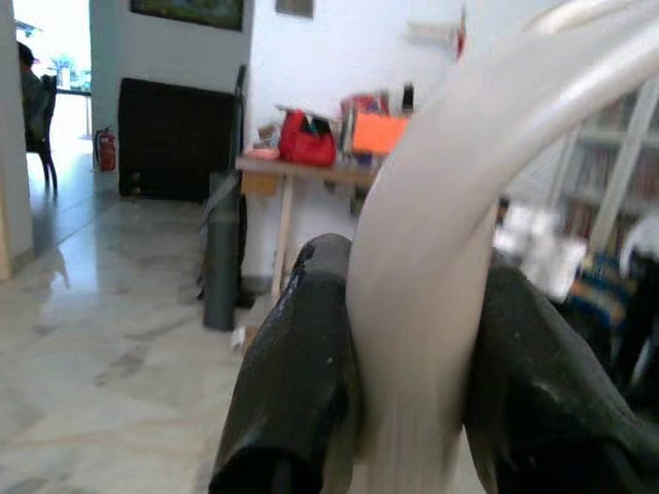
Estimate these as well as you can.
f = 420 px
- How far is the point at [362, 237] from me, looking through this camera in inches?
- 2.5 inches
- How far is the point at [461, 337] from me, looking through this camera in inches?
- 2.5 inches
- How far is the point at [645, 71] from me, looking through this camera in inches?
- 2.4 inches
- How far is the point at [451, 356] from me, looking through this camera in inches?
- 2.5 inches
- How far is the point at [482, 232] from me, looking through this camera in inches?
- 2.4 inches
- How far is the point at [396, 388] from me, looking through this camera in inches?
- 2.5 inches
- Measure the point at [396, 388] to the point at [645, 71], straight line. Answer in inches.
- 2.4 inches
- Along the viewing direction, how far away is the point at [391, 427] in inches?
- 2.6 inches
